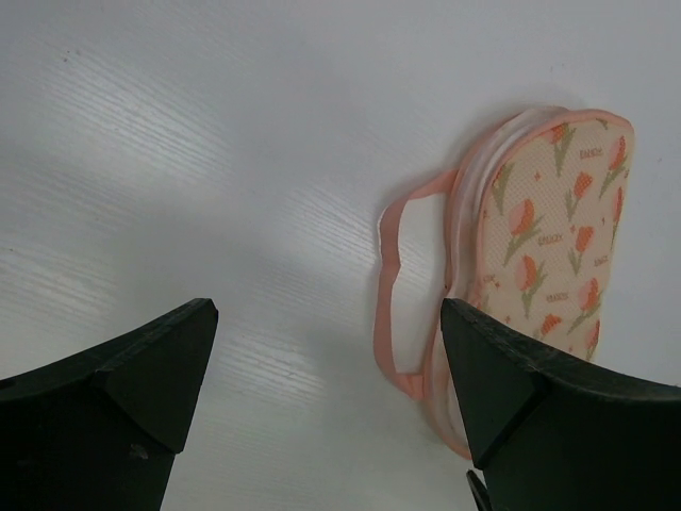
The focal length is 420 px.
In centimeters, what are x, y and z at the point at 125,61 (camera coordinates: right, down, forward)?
(-12.8, -11.8, 24.2)

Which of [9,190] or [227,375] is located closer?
[9,190]

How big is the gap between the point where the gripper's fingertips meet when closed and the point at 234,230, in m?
0.153

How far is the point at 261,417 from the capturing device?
0.312 metres

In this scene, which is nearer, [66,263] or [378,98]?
[66,263]

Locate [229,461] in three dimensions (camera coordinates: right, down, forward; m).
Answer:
(-0.085, 0.149, 0.308)

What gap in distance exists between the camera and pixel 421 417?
0.371 metres

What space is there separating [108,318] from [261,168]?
137 millimetres

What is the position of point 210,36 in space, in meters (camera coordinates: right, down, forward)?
(-0.083, -0.140, 0.257)

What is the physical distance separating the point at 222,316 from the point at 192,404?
0.162 meters

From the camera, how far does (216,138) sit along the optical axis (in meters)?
0.268

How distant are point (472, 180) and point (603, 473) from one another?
0.276m

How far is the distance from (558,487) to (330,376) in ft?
0.865

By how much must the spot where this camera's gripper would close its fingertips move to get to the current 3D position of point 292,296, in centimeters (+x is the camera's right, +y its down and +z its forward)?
(-3.2, 0.9, 15.6)

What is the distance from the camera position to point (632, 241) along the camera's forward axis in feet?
1.445

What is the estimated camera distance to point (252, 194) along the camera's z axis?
28.2cm

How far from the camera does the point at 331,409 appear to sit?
0.334m

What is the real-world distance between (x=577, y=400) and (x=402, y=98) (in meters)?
0.286

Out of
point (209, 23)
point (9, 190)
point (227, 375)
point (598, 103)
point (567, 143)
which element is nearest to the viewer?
point (9, 190)

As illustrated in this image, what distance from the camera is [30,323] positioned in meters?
0.245

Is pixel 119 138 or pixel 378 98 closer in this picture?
pixel 119 138

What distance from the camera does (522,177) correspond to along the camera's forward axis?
1.031 ft

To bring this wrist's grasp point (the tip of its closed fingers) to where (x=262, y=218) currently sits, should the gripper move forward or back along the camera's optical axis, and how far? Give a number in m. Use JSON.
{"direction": "forward", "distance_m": 0.138}

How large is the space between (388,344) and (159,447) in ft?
0.829

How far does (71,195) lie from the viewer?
243mm

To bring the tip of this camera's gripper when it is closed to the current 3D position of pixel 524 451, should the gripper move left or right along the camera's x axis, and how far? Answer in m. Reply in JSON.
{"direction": "right", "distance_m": 0.043}

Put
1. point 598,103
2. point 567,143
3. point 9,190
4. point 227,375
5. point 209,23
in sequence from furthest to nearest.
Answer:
point 598,103 → point 567,143 → point 227,375 → point 209,23 → point 9,190
